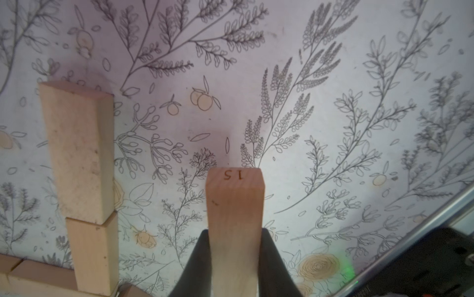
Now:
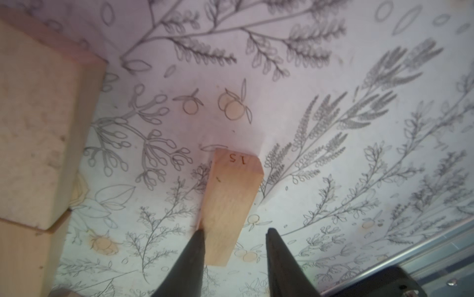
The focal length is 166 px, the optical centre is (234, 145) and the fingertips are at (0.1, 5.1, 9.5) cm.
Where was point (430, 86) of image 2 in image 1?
[373, 24]
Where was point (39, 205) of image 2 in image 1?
[94, 205]
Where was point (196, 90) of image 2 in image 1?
[172, 96]
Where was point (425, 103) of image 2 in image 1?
[376, 40]
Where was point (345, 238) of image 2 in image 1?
[360, 201]
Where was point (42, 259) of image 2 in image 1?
[104, 249]
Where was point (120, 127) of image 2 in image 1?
[132, 138]
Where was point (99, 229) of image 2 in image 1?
[138, 224]
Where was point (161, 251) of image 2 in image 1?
[188, 239]
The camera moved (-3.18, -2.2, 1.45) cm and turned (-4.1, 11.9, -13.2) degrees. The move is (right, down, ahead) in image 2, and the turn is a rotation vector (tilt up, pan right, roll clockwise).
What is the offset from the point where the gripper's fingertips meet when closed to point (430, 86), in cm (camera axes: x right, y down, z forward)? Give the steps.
Same point in image 1: (373, 24)
Lens distortion: small
Corrected for the turn = (373, 24) rotated by (4.1, -11.9, 13.2) degrees = (348, 53)
Shift in x = 348 - 430 = -82 px
Pixels from centre = 348 - 234 = 114 px
Depth = (focal length * move right - pixels from centre * move ahead) / shift = (166 * (-3.18) - 114 * 1.45) / (-82) = (-527.88 - 165.3) / (-82) = -693.18 / (-82) = 8.5 cm
Right of the camera ≈ 10.1 cm
Down from the camera ≈ -2.8 cm
Offset = (right, down, depth) - fingertips = (10.1, -2.8, 8.5) - (0.1, 5.1, 9.5) = (10.0, -7.9, -1.0) cm
Would closing now pinch that exact spot? no
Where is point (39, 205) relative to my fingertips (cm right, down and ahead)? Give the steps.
Same point in image 1: (94, 205)
Lens distortion: small
Corrected for the turn = (94, 205) rotated by (4.1, -11.9, 13.2) degrees = (13, 160)
Shift in y = 160 - 205 = -45 px
Pixels from centre = 160 - 145 = 15 px
Depth = (focal length * move down - pixels from centre * move ahead) / shift = (166 * (-2.2) - 15 * 1.45) / (-45) = (-365.2 - 21.75) / (-45) = -386.95 / (-45) = 8.6 cm
Right of the camera ≈ -10.1 cm
Down from the camera ≈ 2.9 cm
Offset = (right, down, depth) - fingertips = (-10.1, 2.9, 8.6) - (0.1, 5.1, 9.5) = (-10.2, -2.2, -0.9) cm
Would closing now pinch that exact spot? no
